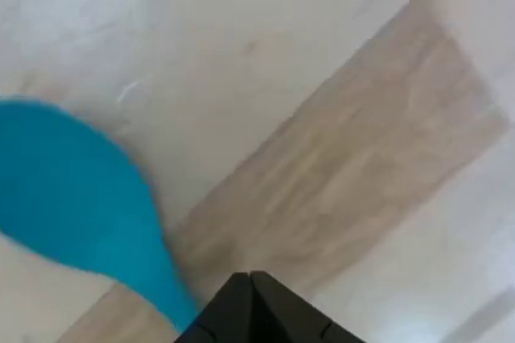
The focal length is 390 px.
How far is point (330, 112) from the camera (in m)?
0.103
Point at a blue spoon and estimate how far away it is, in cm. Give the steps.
Location: (57, 194)
Edge pixels: (52, 260), (117, 144)
Span in the image = √((117 − 52)² + (260 − 144)²) = 133 px
Actual span ≈ 3.7 cm
Distance from the camera = focal length × actual span ÷ span in the image = 390 × 3.7 ÷ 133 = 10.8 cm
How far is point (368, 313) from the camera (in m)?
0.124
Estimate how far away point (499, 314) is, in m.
0.127
